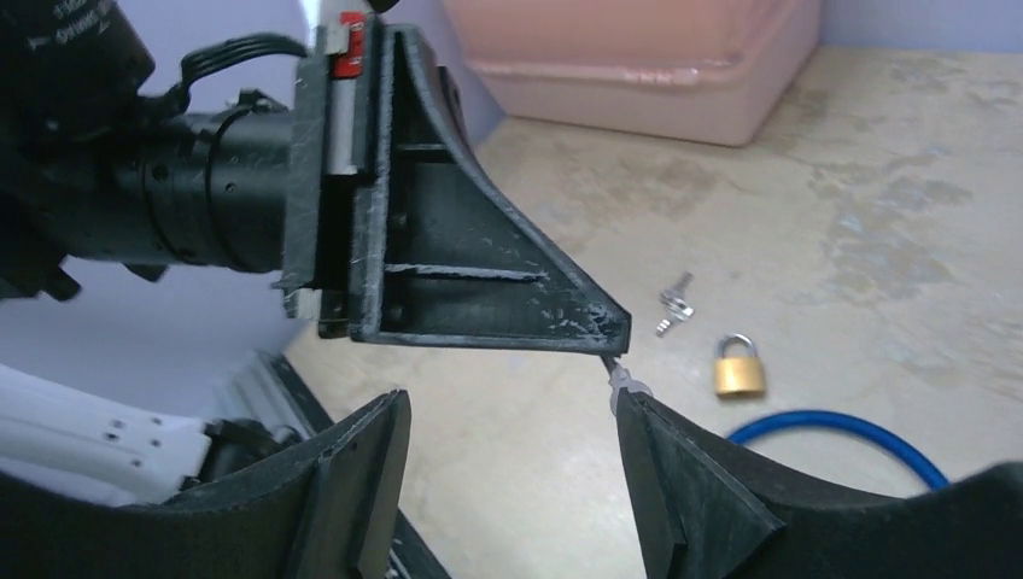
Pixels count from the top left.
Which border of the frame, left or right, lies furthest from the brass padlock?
left

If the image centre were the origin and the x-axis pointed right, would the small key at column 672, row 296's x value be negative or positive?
positive

